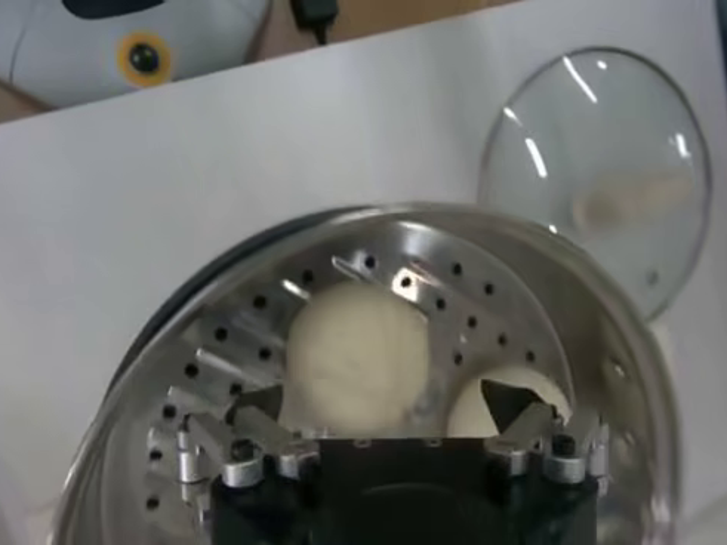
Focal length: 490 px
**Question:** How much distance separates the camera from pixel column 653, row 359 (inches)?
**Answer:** Around 9.5 inches

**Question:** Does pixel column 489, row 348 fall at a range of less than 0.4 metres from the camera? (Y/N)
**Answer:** Y

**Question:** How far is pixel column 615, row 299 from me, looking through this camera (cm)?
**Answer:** Around 23.4 centimetres

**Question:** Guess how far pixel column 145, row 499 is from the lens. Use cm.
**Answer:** Around 24.1 centimetres

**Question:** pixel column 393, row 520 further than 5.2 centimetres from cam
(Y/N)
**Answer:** Y

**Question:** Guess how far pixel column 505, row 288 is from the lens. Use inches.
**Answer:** Around 11.5 inches

